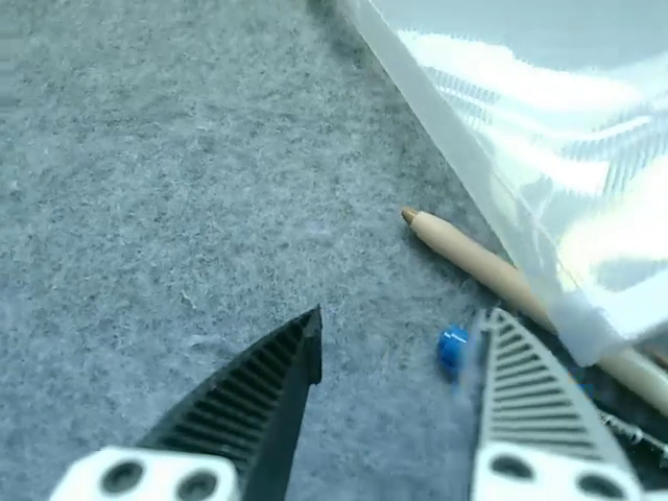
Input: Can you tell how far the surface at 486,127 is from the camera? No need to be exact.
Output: 0.18 meters.
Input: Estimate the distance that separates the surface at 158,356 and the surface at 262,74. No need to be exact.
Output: 0.12 meters.
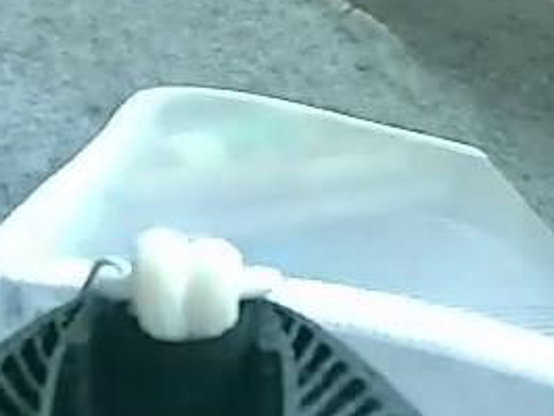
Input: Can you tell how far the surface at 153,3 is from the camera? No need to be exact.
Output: 0.37 meters.
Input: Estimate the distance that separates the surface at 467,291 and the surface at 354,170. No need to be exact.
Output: 0.05 meters.
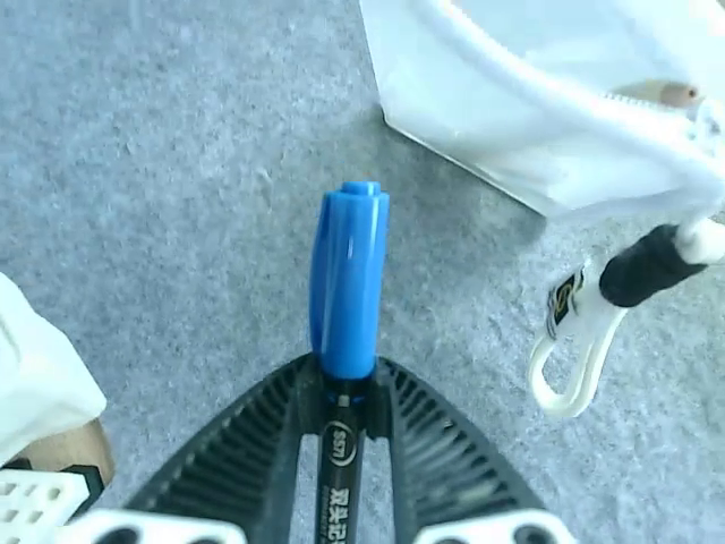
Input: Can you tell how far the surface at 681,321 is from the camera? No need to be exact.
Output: 0.29 meters.
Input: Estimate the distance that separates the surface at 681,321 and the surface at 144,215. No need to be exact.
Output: 0.30 meters.
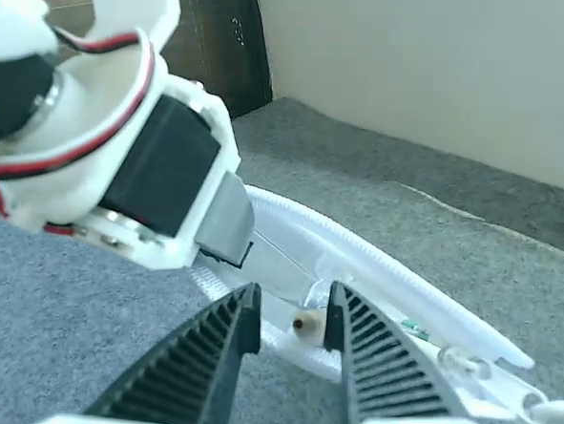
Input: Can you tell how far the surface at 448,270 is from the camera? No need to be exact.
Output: 0.36 meters.
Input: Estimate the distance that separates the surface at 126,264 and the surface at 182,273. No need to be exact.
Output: 0.06 meters.
